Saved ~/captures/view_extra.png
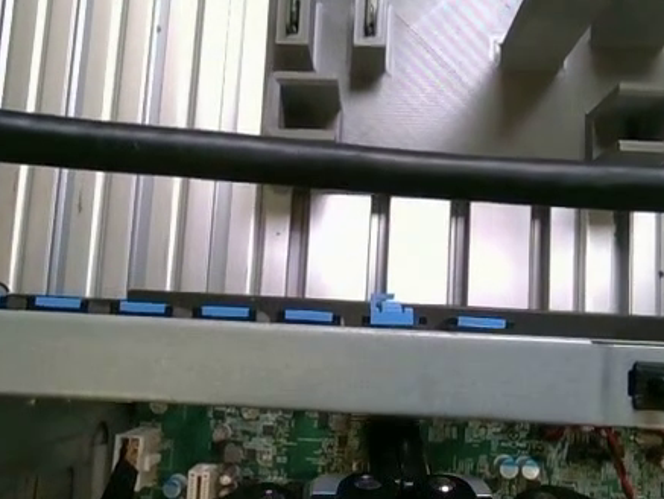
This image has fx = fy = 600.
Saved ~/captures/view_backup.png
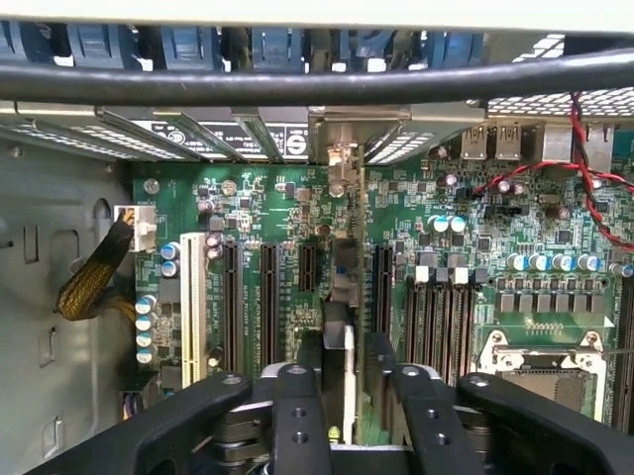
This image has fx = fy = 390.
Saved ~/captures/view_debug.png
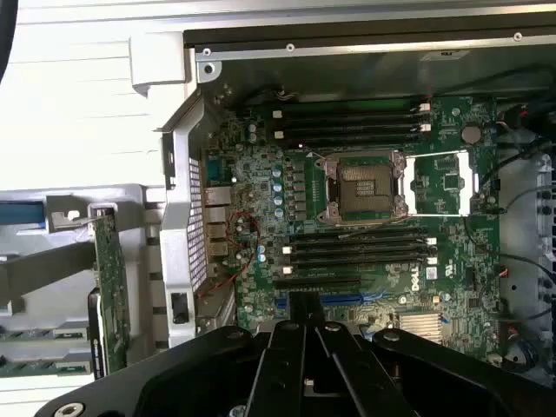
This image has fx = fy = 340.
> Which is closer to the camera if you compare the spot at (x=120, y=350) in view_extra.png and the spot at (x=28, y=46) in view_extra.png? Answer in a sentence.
The spot at (x=120, y=350) in view_extra.png is closer.
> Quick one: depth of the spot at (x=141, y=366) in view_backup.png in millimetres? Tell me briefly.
Estimated at 217 mm.
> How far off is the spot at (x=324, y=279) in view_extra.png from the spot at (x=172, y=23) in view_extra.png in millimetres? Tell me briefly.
Around 154 mm, point to point.
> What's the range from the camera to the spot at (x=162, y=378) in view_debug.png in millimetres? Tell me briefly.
About 83 mm from the camera.
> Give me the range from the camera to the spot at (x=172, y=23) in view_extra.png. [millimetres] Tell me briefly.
Estimated at 316 mm.
